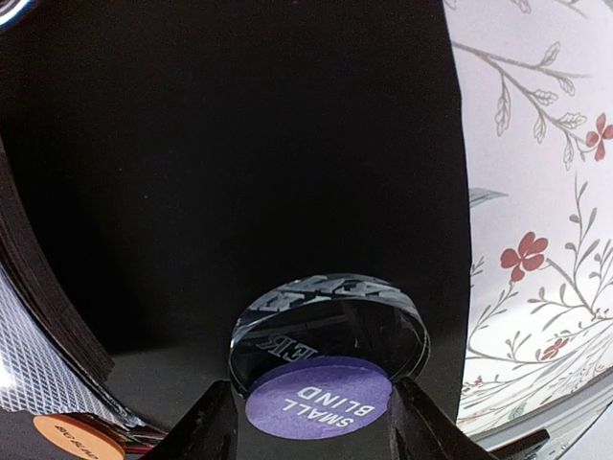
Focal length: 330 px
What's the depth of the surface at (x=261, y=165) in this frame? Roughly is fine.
Looks like 0.07 meters.
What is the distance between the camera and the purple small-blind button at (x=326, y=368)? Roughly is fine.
Roughly 0.08 meters from the viewpoint.
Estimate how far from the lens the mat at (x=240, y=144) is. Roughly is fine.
0.06 meters from the camera.
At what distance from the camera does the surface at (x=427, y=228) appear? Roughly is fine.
The depth is 0.08 meters.
